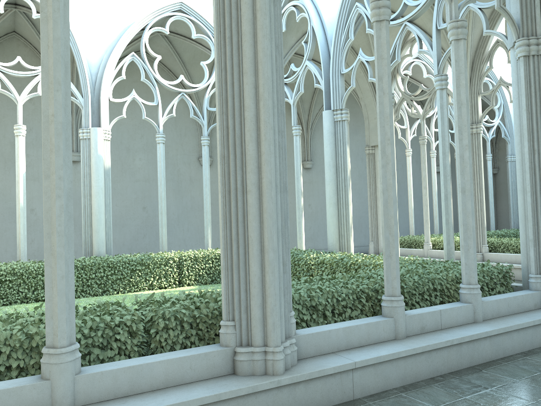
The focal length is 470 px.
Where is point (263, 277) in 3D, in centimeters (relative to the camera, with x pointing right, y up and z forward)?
(-6, -65, 408)

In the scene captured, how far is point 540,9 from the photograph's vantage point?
6.55 metres

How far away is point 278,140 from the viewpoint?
14.3 feet

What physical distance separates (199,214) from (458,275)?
12.4 m

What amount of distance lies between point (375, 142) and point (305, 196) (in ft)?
15.8

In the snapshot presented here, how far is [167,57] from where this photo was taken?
16.4 m

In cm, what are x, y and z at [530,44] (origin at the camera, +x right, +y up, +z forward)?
(359, 219, 647)

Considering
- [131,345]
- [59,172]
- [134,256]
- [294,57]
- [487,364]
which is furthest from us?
[294,57]

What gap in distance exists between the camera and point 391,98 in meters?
5.13

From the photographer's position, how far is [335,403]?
165 inches

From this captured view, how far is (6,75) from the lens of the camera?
14.5 m

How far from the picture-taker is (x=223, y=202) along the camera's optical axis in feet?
13.6

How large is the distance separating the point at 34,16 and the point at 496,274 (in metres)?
11.3

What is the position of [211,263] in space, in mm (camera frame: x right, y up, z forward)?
(-1514, -1555, 12040)

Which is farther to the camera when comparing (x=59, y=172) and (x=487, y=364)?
(x=487, y=364)

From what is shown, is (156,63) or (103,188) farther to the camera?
(156,63)

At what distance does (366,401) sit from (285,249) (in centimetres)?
156

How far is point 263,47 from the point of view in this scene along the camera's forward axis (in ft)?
13.4

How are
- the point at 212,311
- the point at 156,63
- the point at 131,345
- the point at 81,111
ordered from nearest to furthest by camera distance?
the point at 131,345 → the point at 212,311 → the point at 156,63 → the point at 81,111

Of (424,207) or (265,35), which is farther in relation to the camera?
(424,207)

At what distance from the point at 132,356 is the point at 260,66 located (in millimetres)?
2740

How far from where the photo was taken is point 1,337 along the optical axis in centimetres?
357

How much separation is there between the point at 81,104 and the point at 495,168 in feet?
73.5
